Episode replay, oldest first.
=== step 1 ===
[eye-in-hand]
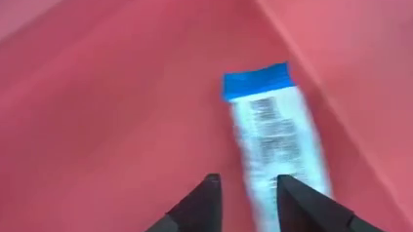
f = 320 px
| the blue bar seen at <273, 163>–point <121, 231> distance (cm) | 7.2 |
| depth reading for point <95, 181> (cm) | 13.8 |
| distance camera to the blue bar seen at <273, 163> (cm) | 12.8 |
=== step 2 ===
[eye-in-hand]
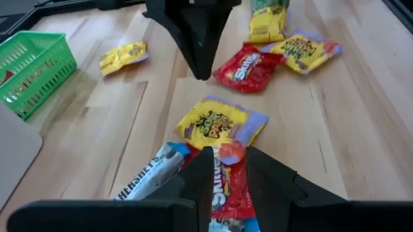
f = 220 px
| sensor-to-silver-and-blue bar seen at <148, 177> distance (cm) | 20.0 |
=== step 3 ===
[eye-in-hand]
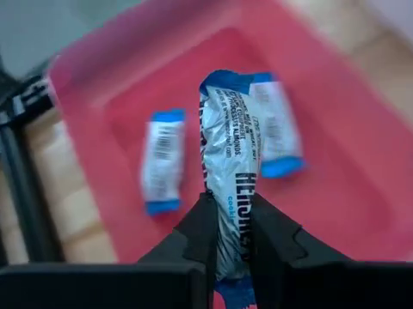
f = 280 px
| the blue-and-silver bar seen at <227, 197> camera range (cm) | 9.3 |
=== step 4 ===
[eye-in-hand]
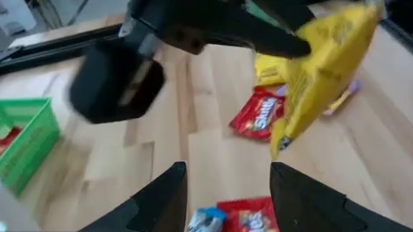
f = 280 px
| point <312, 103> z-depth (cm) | 12.8 |
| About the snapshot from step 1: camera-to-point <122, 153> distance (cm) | 13.9 |
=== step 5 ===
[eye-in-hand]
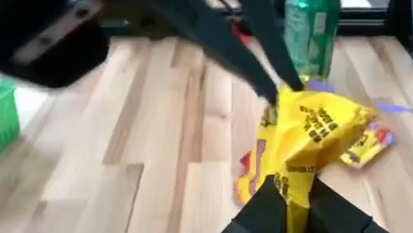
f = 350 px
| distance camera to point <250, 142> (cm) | 37.9 |
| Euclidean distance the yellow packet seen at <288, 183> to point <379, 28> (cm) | 56.9 |
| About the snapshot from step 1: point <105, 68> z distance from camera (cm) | 14.0 |
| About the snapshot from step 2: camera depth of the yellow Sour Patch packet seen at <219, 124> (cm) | 23.4 |
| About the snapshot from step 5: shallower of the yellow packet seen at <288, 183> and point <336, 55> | yellow packet seen at <288, 183> |
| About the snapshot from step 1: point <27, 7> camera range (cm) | 13.8 |
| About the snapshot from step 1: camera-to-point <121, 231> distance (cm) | 13.8 |
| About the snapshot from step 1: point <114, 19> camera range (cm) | 14.1 |
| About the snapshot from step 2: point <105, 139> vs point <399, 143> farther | point <105, 139> |
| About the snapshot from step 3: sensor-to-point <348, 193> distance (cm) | 21.3 |
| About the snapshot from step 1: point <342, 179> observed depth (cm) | 14.5 |
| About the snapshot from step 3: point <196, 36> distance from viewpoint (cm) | 28.7 |
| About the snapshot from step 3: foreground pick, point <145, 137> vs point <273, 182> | point <273, 182> |
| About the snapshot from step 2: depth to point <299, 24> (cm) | 33.8 |
